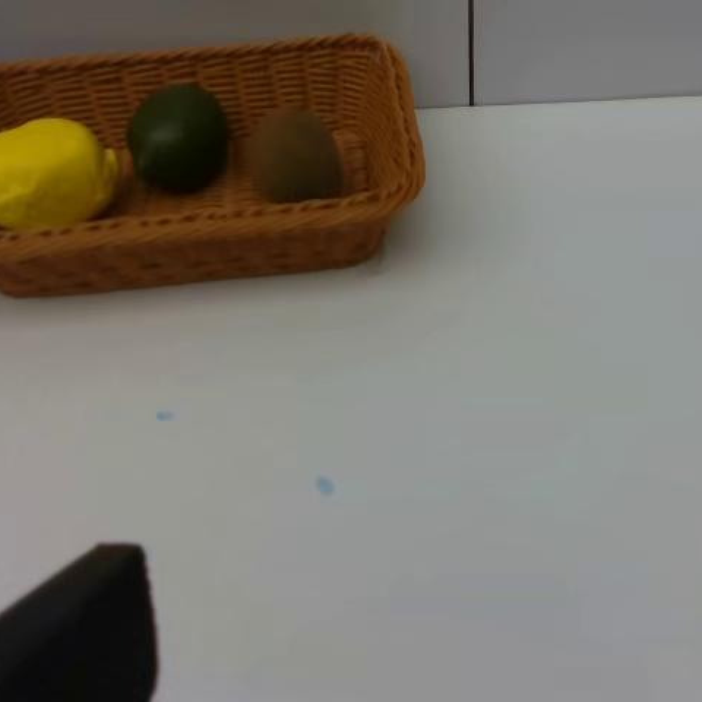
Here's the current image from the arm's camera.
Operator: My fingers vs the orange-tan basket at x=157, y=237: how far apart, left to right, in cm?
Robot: left by 16.7 cm
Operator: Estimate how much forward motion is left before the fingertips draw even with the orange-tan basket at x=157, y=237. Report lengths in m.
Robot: approximately 0.369 m
